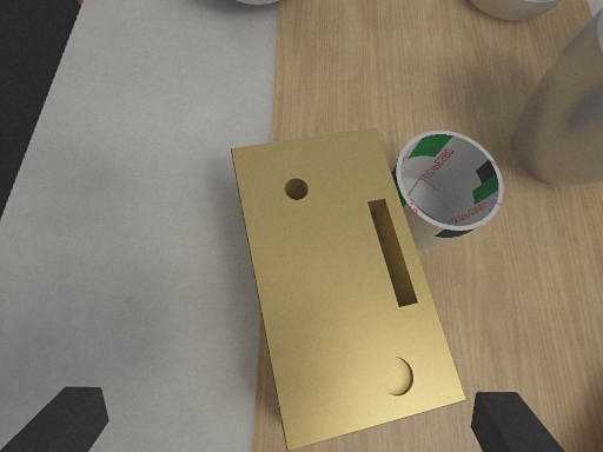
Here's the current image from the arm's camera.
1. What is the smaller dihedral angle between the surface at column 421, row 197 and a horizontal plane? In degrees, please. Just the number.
0
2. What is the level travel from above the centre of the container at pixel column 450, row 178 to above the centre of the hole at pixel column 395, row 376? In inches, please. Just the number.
4.1
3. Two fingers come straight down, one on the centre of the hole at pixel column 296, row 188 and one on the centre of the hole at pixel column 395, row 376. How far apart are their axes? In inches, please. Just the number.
3.9
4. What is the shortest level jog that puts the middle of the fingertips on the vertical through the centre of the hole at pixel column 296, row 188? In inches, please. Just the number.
3.5
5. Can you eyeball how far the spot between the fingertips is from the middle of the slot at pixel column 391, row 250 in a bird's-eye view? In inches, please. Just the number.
3.2
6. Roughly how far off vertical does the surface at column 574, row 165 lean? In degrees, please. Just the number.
11
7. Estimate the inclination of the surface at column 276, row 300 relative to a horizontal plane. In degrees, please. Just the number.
0
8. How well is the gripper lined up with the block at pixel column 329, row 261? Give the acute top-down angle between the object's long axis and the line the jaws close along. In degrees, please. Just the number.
77
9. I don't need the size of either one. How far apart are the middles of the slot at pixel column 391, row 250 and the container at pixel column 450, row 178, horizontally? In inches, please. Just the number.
2.1
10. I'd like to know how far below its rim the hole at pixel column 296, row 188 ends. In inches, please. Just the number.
0.9
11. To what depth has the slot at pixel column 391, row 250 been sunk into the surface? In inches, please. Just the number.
0.7
